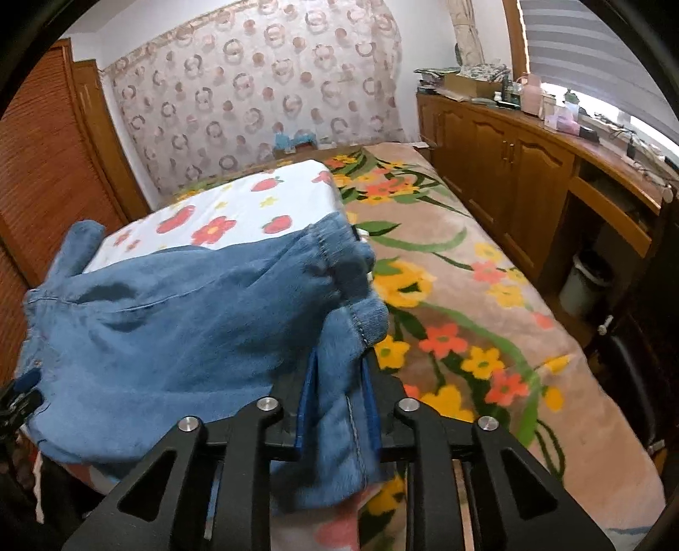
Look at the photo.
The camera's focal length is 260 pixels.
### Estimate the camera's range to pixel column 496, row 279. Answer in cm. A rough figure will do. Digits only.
49

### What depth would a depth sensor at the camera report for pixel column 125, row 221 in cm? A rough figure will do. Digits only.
107

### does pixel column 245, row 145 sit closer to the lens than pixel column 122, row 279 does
no

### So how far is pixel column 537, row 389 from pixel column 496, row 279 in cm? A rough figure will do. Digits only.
26

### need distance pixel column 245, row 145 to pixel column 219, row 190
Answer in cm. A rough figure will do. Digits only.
172

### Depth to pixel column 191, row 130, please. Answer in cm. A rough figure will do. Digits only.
156

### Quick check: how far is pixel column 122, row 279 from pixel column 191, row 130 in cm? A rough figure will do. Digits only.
205

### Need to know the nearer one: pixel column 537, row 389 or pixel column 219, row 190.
pixel column 537, row 389

